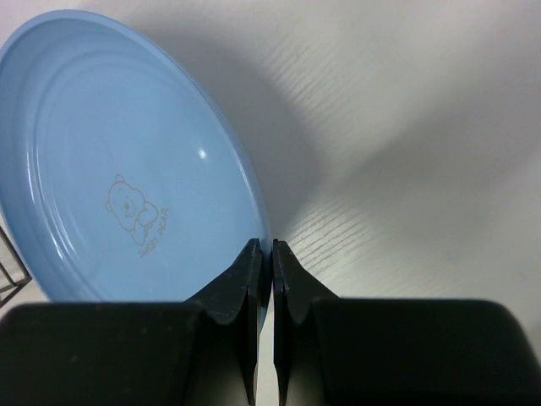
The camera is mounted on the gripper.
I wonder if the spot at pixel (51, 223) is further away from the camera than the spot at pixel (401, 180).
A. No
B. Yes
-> B.
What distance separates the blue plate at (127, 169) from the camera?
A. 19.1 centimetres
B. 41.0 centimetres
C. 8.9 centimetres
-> A.
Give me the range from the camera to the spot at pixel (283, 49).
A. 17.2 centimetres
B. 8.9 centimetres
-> A.
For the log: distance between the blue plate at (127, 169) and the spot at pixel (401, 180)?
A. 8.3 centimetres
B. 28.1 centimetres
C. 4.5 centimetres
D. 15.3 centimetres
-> D.
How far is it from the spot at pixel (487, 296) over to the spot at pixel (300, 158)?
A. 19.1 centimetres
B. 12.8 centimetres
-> B.
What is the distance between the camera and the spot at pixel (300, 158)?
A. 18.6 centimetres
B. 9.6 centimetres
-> A.
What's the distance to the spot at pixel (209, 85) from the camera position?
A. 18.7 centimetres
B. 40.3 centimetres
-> A.
